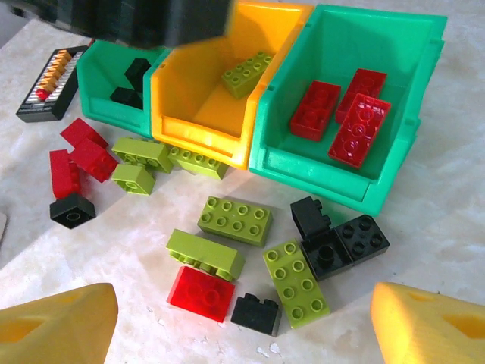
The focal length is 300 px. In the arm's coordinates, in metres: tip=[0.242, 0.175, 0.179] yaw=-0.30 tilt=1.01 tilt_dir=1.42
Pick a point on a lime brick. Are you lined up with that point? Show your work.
Lime brick: at (304, 302)
Where the gripper would land if lowered straight down: (292, 337)
Gap right in the picture ~ 0.013 m
Gap up in the picture ~ 0.022 m
Picture right, in the arm's axes = (cos(yaw), sin(yaw)) = (cos(-0.30), sin(-0.30)) = (0.955, -0.296)
Picture up, in the arm's axes = (-sin(yaw), cos(yaw)) = (0.296, 0.955)
Move = gap right * picture right + gap up * picture up = 0.013 * (0.955, -0.296) + 0.022 * (0.296, 0.955) = (0.019, 0.017) m
Target = tip + move = (0.242, 0.175) + (0.019, 0.017) = (0.261, 0.192) m
Length of the move = sqrt(0.019**2 + 0.017**2) = 0.025 m
Lined up (within 0.02 m)? 0.025 >= 0.02, so no
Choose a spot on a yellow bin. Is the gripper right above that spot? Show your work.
Yellow bin: at (189, 83)
Where the gripper would land if lowered straight down: (292, 337)
Gap right in the picture ~ -0.088 m
Gap up in the picture ~ 0.258 m
Picture right, in the arm's axes = (cos(yaw), sin(yaw)) = (cos(-0.30), sin(-0.30)) = (0.955, -0.296)
Picture up, in the arm's axes = (-sin(yaw), cos(yaw)) = (0.296, 0.955)
Move = gap right * picture right + gap up * picture up = -0.088 * (0.955, -0.296) + 0.258 * (0.296, 0.955) = (-0.008, 0.272) m
Target = tip + move = (0.242, 0.175) + (-0.008, 0.272) = (0.234, 0.447) m
Length of the move = sqrt((-0.008)**2 + 0.272**2) = 0.272 m
Lined up (within 0.02 m)? 0.272 >= 0.02, so no
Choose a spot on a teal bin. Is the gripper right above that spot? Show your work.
Teal bin: at (342, 39)
Where the gripper would land if lowered straight down: (292, 337)
Gap right in the picture ~ 0.082 m
Gap up in the picture ~ 0.271 m
Picture right, in the arm's axes = (cos(yaw), sin(yaw)) = (cos(-0.30), sin(-0.30)) = (0.955, -0.296)
Picture up, in the arm's axes = (-sin(yaw), cos(yaw)) = (0.296, 0.955)
Move = gap right * picture right + gap up * picture up = 0.082 * (0.955, -0.296) + 0.271 * (0.296, 0.955) = (0.159, 0.235) m
Target = tip + move = (0.242, 0.175) + (0.159, 0.235) = (0.401, 0.410) m
Length of the move = sqrt(0.159**2 + 0.235**2) = 0.284 m
Lined up (within 0.02 m)? 0.284 >= 0.02, so no
